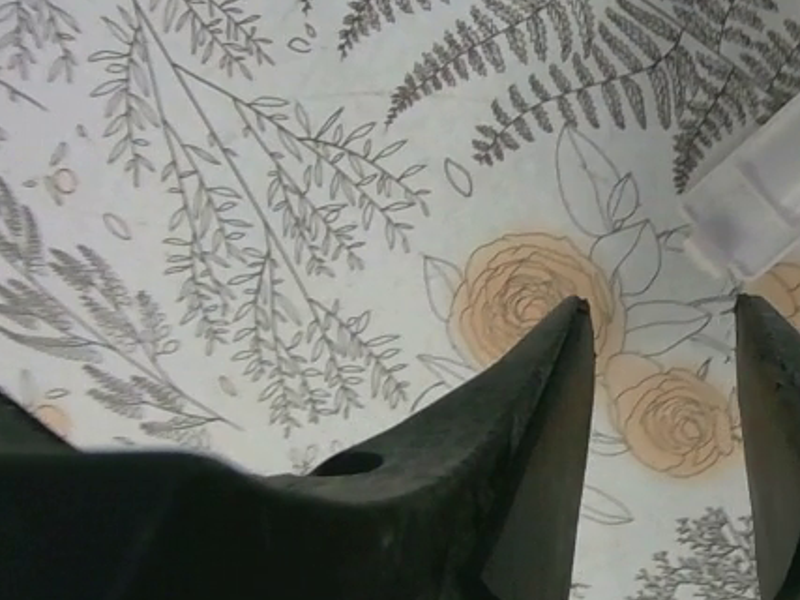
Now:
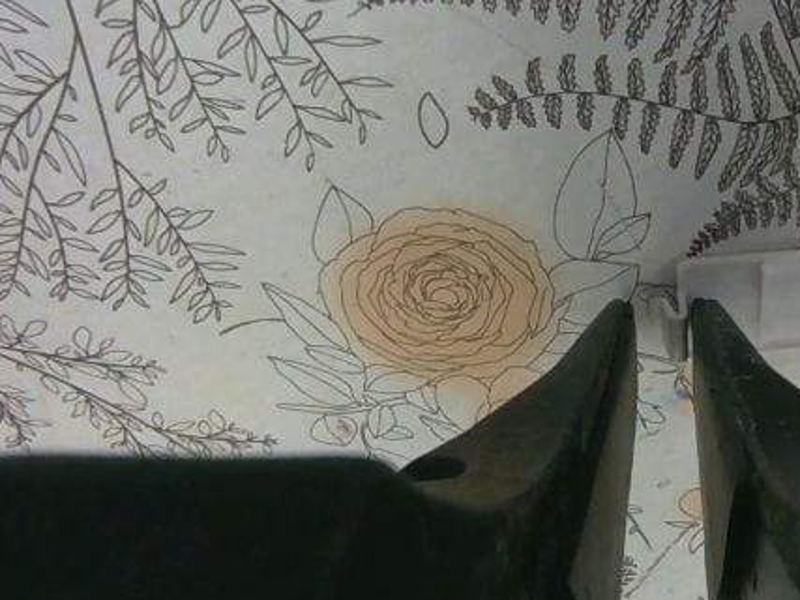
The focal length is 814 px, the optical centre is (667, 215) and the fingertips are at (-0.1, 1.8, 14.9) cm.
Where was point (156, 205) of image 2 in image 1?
[339, 321]
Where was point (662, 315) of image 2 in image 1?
[691, 254]
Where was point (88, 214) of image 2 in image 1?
[309, 346]
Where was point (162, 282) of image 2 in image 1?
[363, 382]
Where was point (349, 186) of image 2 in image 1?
[434, 251]
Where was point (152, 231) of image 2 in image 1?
[344, 343]
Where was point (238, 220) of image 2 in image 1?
[385, 310]
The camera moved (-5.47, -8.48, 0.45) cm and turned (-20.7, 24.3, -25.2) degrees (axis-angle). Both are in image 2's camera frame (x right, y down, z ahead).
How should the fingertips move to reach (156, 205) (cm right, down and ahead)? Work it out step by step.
Match in image 1: (339, 321)
Lens distortion: small
With the camera's turn undone = (339, 321) rotated by (20.7, -24.3, 25.2) degrees = (-160, -305)
Shift in y = -305 − 205 = -510 px
Pixels from centre = -305 − 215 = -520 px
Depth = (focal length × move down − pixels from centre × move ahead) / shift = (814 × (-8.48) − (-520) × 0.45) / (-510) = (-6902.72 − (-234)) / (-510) = -6668.72 / (-510) = 13.1 cm
Right of the camera = (x − centre x) × depth / focal length = (156 − 667) × 13.1 / 814 = -8.2 cm
Down from the camera = (y − centre y) × depth / focal length = (205 − 215) × 13.1 / 814 = -0.2 cm
Offset = (right, down, depth) − fingertips = (-8.2, -0.2, 13.1) − (-0.1, 1.8, 14.9) = (-8.1, -2.0, -1.8) cm
Between the fingers? no
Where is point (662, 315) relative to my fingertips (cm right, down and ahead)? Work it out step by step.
Match in image 1: (691, 254)
Lens distortion: small
With the camera's turn undone = (691, 254) rotated by (20.7, -24.3, 25.2) degrees = (377, -129)
Shift in y = -129 − 315 = -444 px
Pixels from centre = -129 − 215 = -344 px
Depth = (focal length × move down − pixels from centre × move ahead) / shift = (814 × (-8.48) − (-344) × 0.45) / (-444) = (-6902.72 − (-154.8)) / (-444) = -6747.92 / (-444) = 15.2 cm
Right of the camera = (x − centre x) × depth / focal length = (662 − 667) × 15.2 / 814 = -0.1 cm
Down from the camera = (y − centre y) × depth / focal length = (315 − 215) × 15.2 / 814 = 1.9 cm
Offset = (right, down, depth) − fingertips = (-0.1, 1.9, 15.2) − (-0.1, 1.8, 14.9) = (0.0, 0.1, 0.3) cm
Between the fingers? yes
